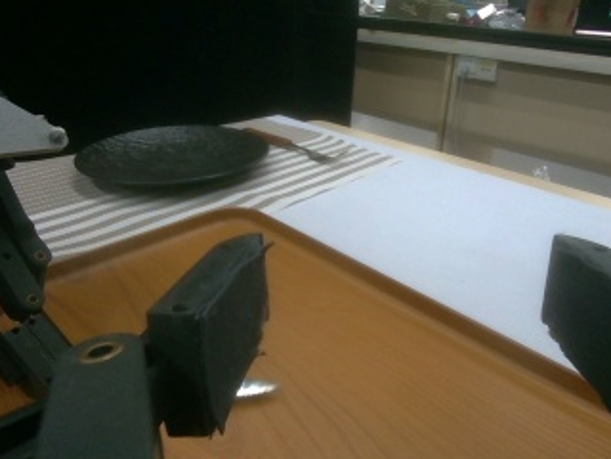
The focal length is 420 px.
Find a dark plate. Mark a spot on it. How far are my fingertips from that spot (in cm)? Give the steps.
Where the fingertips would meet: at (400, 253), depth ≈ 11.2 cm
Dark plate: at (172, 155), depth ≈ 50.6 cm
Ahead = object depth - fingertip depth = 50.6 - 11.2 = 39.4 cm
Right of the fingertips ≈ -24.7 cm
Down from the fingertips ≈ -9.6 cm
Straight-line distance = √(ahead² + right² + down²) = √(39.4² + (-24.7)² + (-9.6)²) = 47.5 cm
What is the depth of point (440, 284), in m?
0.321
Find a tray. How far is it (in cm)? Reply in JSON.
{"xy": [409, 385], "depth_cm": 22.8}
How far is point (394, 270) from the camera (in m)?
0.333
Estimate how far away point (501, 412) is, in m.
0.215
